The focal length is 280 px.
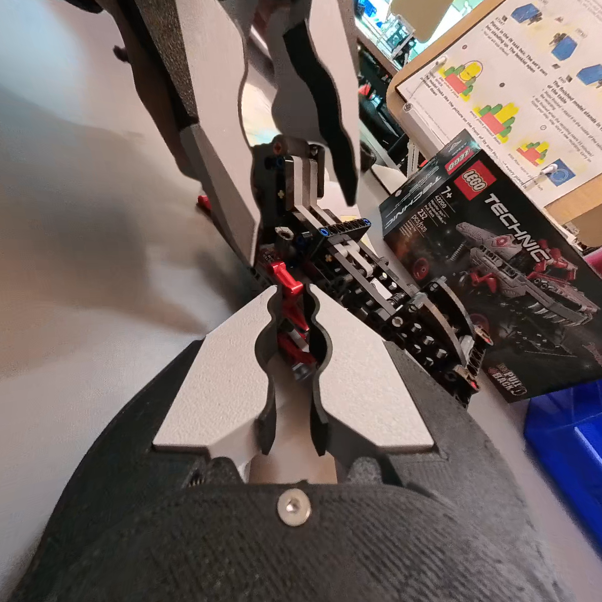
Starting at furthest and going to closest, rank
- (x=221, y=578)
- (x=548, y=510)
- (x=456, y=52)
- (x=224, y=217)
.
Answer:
1. (x=456, y=52)
2. (x=548, y=510)
3. (x=224, y=217)
4. (x=221, y=578)

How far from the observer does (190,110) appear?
0.342 ft

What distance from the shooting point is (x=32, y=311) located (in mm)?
122

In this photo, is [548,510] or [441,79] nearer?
[548,510]

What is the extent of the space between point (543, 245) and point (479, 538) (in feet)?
1.129

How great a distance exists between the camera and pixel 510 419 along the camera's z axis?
330mm

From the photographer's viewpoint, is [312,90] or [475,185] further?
[475,185]

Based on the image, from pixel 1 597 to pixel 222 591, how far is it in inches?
3.95

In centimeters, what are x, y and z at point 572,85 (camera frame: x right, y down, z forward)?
(35.6, -28.3, 39.4)

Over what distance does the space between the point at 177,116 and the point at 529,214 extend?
338mm

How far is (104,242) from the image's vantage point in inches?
6.27

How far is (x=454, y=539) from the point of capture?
0.045 meters

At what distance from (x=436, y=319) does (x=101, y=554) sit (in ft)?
0.434

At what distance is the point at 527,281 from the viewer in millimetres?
309

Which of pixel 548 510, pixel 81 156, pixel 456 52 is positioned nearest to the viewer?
pixel 81 156

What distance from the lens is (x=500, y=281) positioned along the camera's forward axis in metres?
0.325

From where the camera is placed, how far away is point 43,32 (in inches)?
8.82

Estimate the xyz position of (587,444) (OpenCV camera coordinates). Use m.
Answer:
(0.283, 0.144, 0.281)

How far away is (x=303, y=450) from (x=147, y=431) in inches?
4.68

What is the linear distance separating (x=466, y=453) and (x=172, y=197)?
0.743 ft

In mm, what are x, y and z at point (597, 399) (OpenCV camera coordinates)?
(306, 103, 296)

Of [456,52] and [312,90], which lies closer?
[312,90]

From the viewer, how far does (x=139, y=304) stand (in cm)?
15.1
